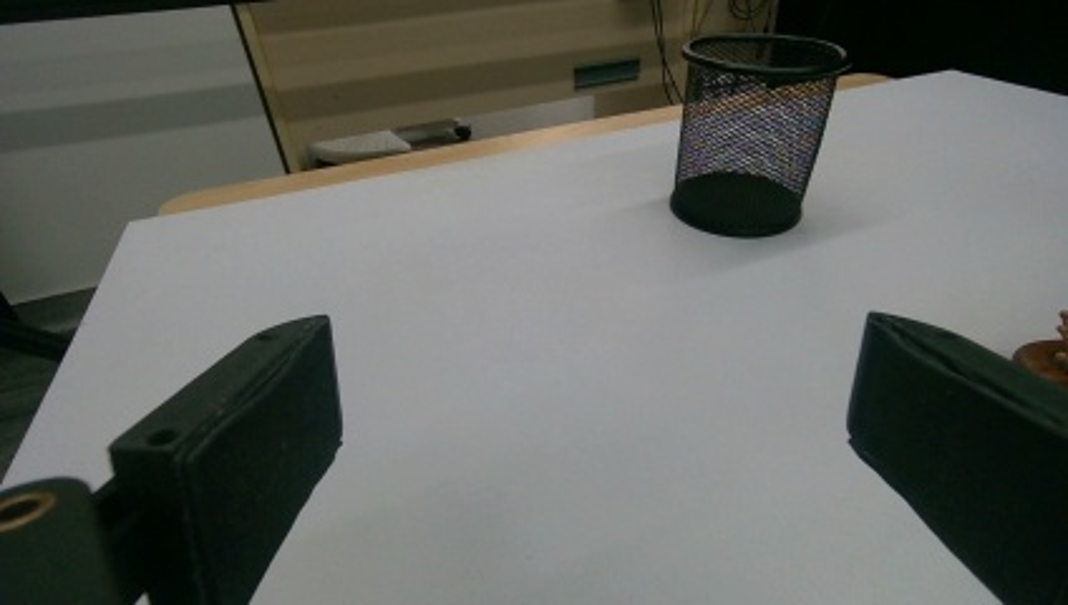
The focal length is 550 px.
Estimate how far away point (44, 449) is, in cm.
22.0
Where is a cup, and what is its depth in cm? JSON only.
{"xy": [759, 129], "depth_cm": 29.6}
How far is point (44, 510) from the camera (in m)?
0.054
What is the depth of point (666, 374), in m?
0.241
